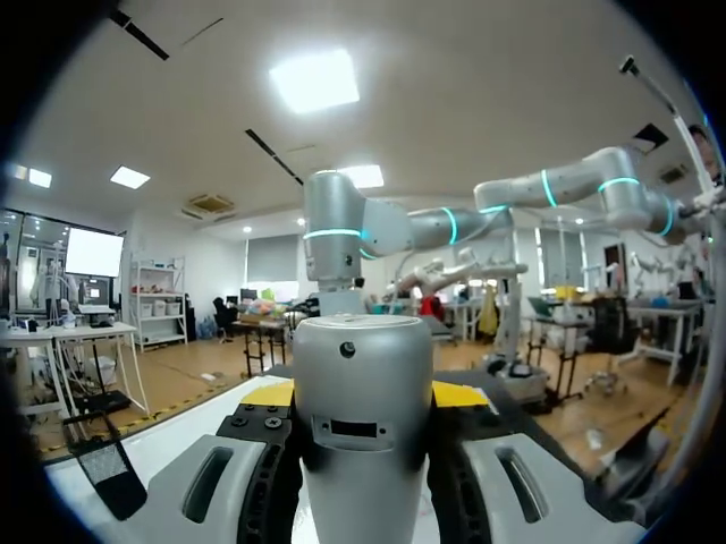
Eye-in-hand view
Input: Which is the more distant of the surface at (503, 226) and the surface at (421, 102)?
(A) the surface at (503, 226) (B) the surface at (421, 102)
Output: (B)
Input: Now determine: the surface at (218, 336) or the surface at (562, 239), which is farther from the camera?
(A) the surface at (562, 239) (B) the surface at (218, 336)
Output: (B)
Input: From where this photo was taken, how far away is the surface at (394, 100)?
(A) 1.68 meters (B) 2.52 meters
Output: (A)
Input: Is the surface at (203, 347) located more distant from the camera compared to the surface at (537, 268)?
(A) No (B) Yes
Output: (A)
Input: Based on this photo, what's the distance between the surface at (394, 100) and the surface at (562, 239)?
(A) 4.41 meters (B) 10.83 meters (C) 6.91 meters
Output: (A)
